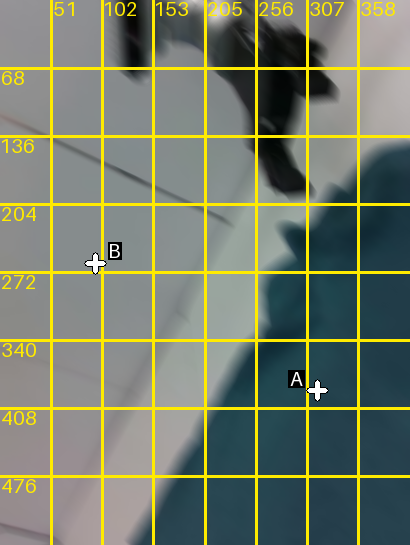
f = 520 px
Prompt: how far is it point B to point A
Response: Around 56.1cm.

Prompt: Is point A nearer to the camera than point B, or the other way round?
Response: point A

